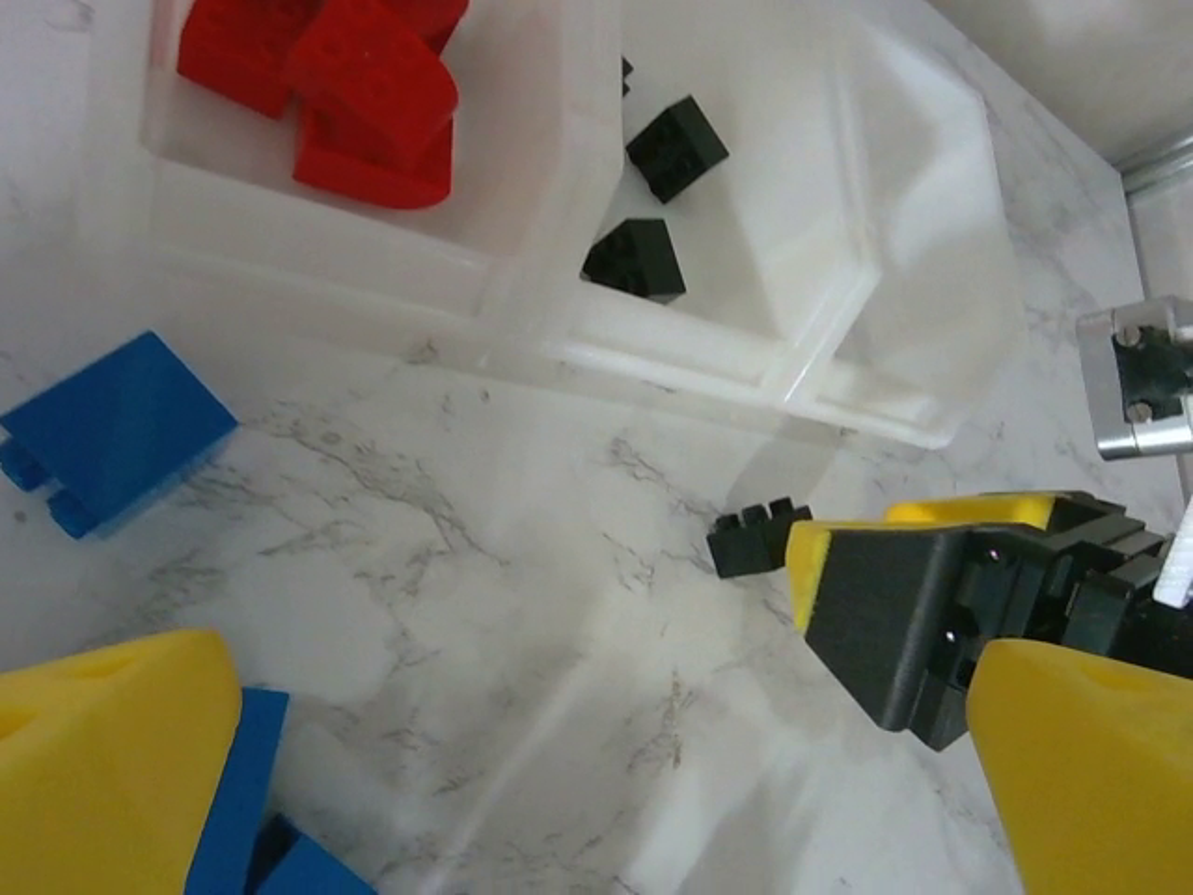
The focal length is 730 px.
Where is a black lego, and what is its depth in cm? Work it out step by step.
Location: (755, 541)
Opposite edges: (752, 505), (772, 571)
Apparent size = sqrt((772 - 752)**2 + (571 - 505)**2) = 69 px
True size ~ 2.8 cm
Depth = focal length * true size / apparent size = 730 * 2.8 / 69 = 29.6 cm
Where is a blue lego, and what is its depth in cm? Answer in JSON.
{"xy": [112, 433], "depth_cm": 17.1}
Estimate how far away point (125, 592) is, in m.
0.191
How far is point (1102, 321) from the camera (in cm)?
19.0
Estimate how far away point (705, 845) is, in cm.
26.7
